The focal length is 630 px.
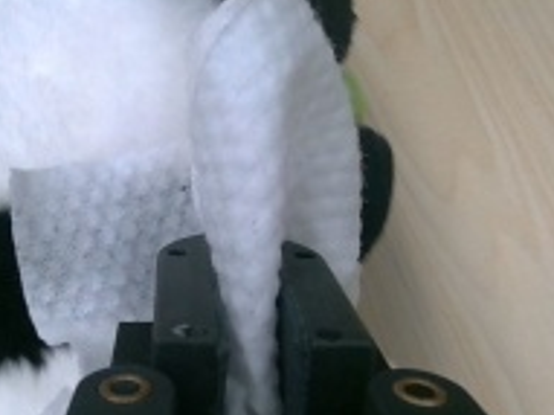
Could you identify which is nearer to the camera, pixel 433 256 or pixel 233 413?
pixel 233 413

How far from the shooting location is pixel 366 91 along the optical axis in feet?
0.931

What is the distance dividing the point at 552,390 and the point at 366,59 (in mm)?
153

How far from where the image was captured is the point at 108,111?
13.2 cm

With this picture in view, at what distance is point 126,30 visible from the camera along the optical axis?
0.133m

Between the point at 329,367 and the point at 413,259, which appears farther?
the point at 413,259

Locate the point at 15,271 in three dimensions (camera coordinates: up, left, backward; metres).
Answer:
(-0.012, 0.050, -0.115)

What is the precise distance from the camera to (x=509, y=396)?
0.221 m

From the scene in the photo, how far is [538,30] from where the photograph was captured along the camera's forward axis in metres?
0.300

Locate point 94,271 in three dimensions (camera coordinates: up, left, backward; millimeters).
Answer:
(-12, 34, -114)

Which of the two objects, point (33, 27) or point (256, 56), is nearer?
point (256, 56)

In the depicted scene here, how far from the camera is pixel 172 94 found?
0.134m

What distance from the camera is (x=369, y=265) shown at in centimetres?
24.4

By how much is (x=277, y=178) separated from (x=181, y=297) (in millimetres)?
24

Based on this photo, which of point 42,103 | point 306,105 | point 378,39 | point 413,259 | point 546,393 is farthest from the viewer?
point 378,39

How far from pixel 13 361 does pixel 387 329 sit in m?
0.144

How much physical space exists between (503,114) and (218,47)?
21.1 centimetres

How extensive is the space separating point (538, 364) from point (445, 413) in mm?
177

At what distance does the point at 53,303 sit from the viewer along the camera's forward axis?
0.377 ft

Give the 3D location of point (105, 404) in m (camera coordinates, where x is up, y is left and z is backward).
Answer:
(-0.021, 0.018, -0.063)

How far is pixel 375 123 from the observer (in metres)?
0.276

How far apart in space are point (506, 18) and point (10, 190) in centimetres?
25.1

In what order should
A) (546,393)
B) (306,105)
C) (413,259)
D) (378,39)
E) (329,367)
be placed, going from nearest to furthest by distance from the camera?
(329,367) < (306,105) < (546,393) < (413,259) < (378,39)
